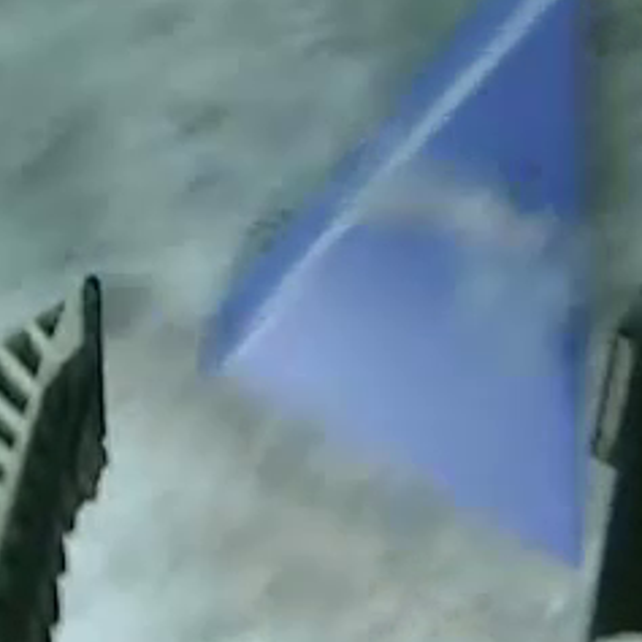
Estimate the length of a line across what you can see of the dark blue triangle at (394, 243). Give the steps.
Actual size ~ 3.2 cm
Opposite edges: (266, 241), (585, 248)
Size in the image = sqrt((585 - 266)**2 + (248 - 241)**2) = 319 px
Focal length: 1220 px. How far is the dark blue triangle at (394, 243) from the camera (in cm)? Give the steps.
Depth = focal length * actual size / size in the image = 1220 * 3.2 / 319 = 12.2 cm
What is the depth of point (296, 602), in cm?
14.1
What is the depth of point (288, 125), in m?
0.117
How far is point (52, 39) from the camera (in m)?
0.113
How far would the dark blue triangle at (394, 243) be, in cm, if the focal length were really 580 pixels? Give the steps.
Depth = focal length * actual size / size in the image = 580 * 3.2 / 319 = 5.8 cm
